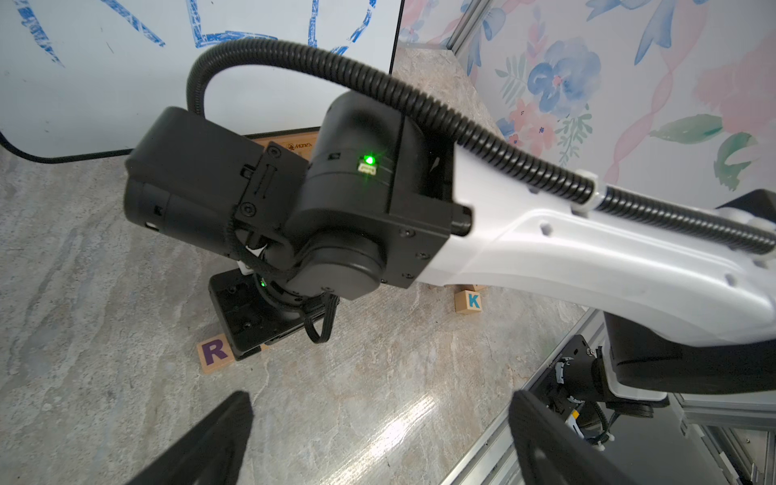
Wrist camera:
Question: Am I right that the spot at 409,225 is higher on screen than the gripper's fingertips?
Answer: yes

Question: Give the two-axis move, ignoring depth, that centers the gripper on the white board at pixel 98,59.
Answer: left 9.6 inches, up 4.7 inches

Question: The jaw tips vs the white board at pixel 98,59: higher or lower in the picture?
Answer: lower

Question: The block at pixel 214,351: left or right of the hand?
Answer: left

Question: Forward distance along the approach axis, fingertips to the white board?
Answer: 8.5 inches

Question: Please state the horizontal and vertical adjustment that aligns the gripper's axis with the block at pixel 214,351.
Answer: left 6.7 inches, down 4.9 inches

